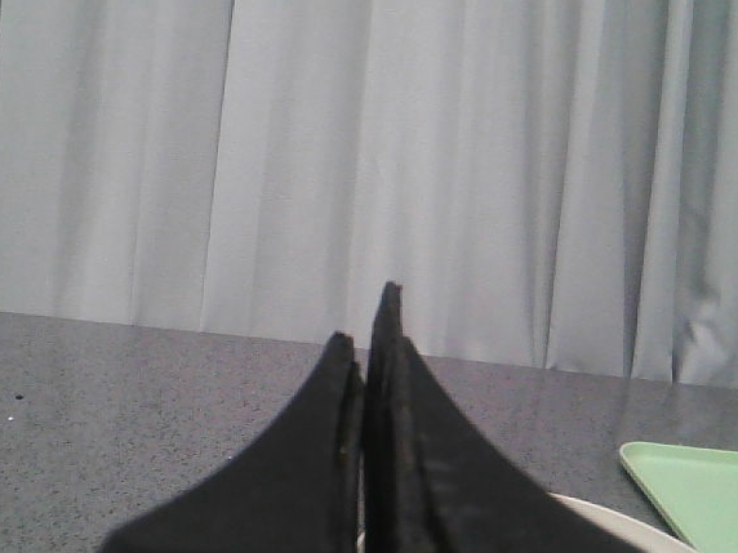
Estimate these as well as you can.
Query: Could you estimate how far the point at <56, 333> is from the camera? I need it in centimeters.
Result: 75.4
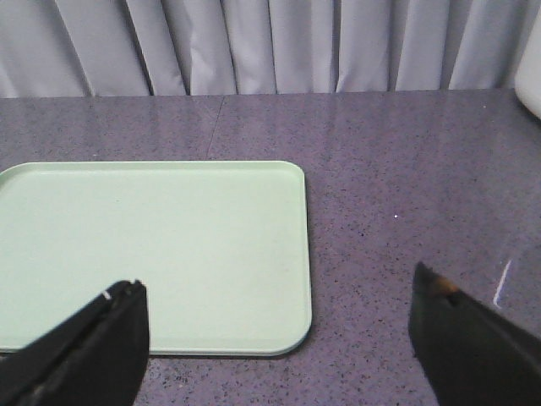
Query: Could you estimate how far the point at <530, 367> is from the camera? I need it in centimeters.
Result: 6.9
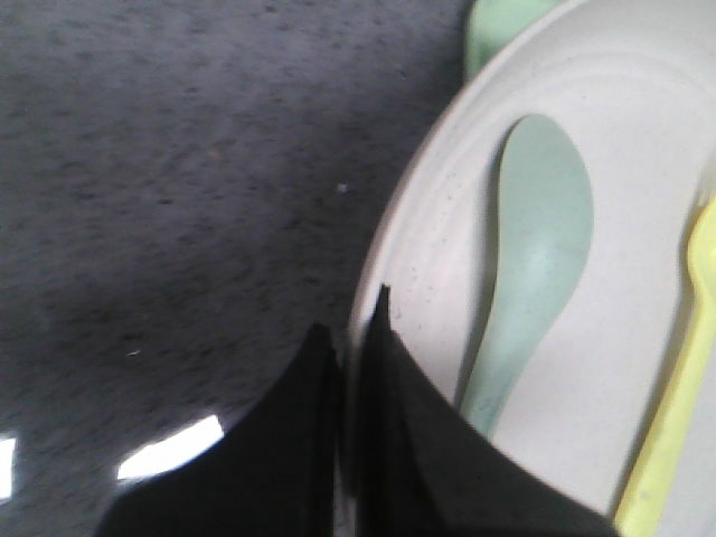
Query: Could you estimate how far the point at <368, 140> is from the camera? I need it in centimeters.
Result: 23.6
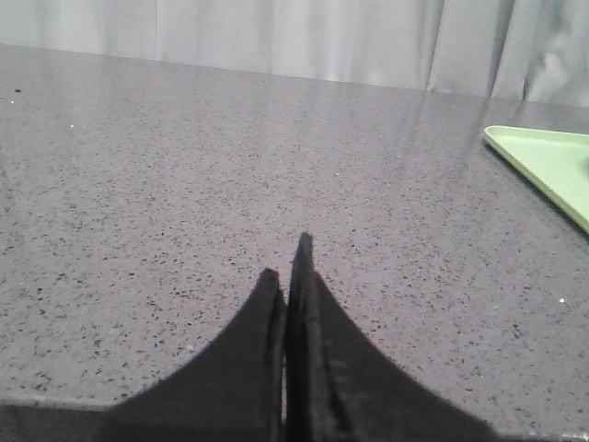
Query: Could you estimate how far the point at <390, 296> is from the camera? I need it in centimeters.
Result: 24.6
